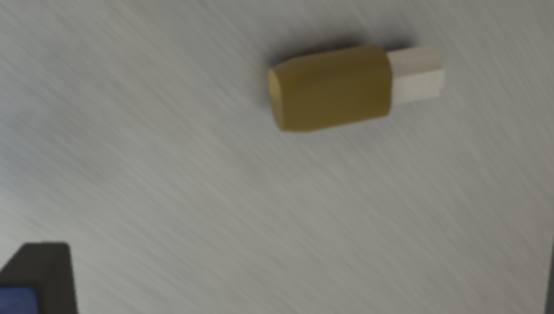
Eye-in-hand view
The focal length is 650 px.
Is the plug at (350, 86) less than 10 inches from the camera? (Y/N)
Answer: Y
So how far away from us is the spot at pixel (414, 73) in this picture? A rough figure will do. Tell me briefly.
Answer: In camera coordinates, the spot at pixel (414, 73) has a depth of 6 inches.
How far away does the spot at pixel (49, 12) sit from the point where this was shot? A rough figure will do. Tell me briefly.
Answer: In camera coordinates, the spot at pixel (49, 12) has a depth of 6 inches.
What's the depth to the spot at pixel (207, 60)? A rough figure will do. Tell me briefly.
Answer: The spot at pixel (207, 60) is at a depth of 6 inches.
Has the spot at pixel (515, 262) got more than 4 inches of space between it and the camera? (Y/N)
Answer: Y
